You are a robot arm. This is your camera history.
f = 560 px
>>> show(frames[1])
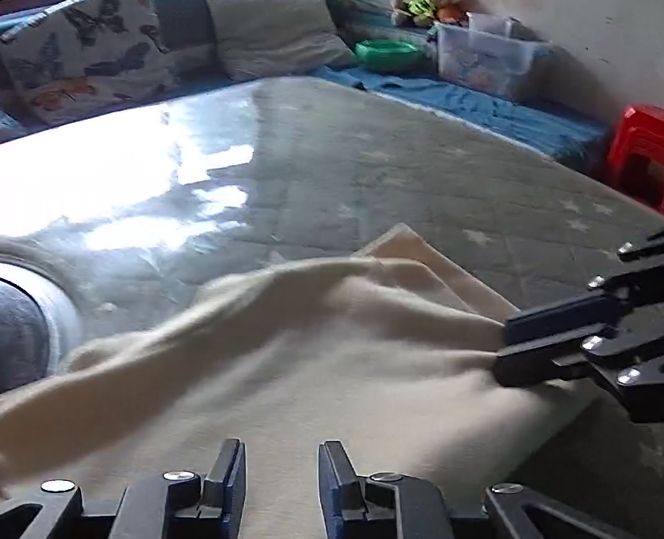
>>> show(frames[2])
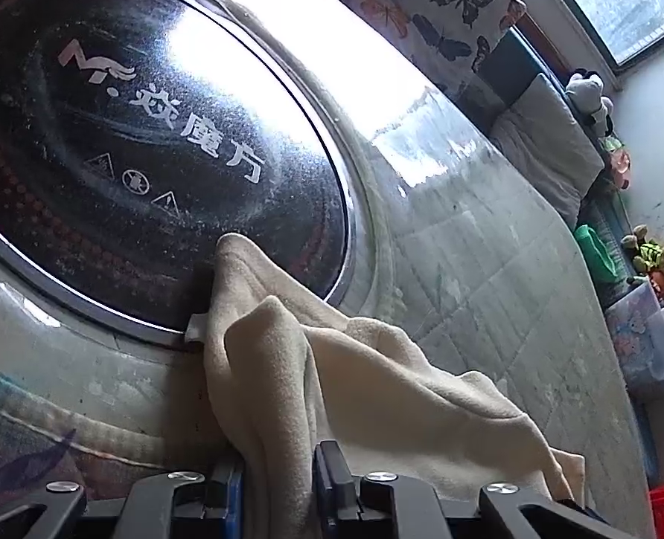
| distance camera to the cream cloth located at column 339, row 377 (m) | 0.19 |
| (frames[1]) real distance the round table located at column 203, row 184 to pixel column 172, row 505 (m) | 0.37 |
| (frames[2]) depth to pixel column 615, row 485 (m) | 0.43 |
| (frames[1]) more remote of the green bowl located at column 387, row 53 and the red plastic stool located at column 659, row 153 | green bowl |
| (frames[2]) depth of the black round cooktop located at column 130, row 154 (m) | 0.21 |
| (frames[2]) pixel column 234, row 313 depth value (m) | 0.19 |
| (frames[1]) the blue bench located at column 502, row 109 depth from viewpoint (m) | 1.83 |
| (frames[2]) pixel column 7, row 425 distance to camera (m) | 0.12 |
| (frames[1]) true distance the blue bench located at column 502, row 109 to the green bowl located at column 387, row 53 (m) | 0.57 |
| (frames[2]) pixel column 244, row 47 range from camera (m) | 0.33 |
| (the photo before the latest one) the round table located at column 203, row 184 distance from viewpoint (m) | 0.43 |
